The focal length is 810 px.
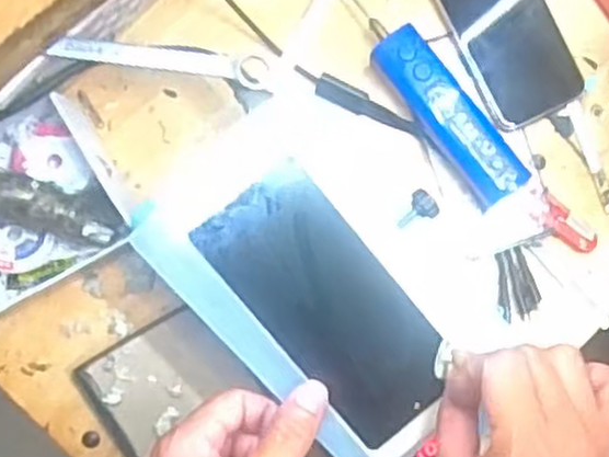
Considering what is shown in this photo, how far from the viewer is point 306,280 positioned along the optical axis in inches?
17.26

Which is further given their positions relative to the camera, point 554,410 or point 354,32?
point 354,32

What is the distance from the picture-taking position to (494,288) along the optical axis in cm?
55.7

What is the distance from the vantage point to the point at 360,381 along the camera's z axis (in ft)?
1.421

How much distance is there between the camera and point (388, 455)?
0.437 m

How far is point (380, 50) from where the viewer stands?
1.771 ft

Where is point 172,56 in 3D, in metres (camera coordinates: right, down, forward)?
(-0.075, -0.101, 0.516)

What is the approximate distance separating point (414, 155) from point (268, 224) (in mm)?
162

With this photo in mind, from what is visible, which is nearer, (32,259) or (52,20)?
(52,20)

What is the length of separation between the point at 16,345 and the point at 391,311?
283 mm

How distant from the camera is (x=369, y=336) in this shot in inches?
17.07

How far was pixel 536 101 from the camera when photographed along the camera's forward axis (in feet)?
1.829

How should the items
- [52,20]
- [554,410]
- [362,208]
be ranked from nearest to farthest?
[52,20] < [554,410] < [362,208]

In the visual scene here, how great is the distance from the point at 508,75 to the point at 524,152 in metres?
0.055

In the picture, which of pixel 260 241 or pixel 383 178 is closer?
pixel 260 241

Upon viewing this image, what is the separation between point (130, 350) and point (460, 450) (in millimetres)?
270

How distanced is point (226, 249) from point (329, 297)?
0.192 ft

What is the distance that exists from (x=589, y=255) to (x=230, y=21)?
0.294 metres

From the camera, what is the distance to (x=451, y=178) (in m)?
0.561

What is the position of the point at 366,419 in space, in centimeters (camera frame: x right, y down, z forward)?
(3.3, 10.2, 43.2)

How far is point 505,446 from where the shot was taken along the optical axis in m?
0.351

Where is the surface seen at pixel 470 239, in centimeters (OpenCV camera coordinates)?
(11.5, 0.7, 55.8)

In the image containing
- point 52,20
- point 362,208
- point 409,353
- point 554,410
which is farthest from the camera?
point 362,208
